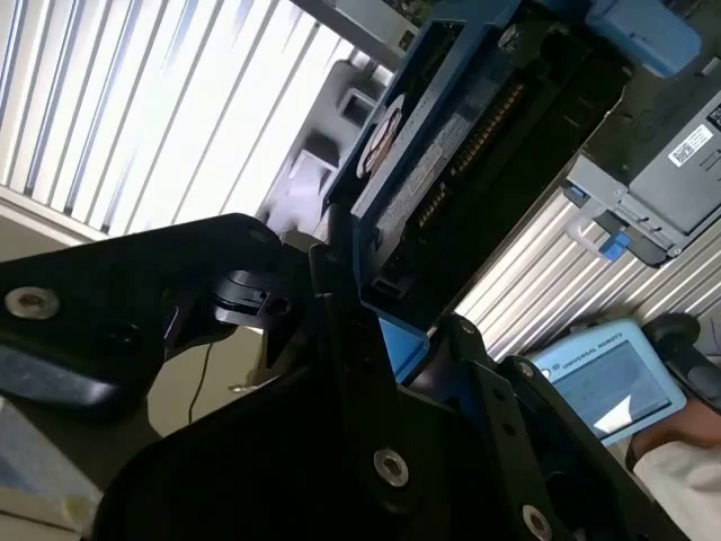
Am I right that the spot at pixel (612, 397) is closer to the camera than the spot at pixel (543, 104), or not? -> No
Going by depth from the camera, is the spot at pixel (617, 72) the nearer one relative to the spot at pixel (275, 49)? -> Yes
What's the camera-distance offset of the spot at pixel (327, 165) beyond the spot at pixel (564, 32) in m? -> 0.316 m
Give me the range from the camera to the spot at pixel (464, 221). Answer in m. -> 0.115 m
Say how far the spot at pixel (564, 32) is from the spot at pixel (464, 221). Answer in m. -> 0.047 m
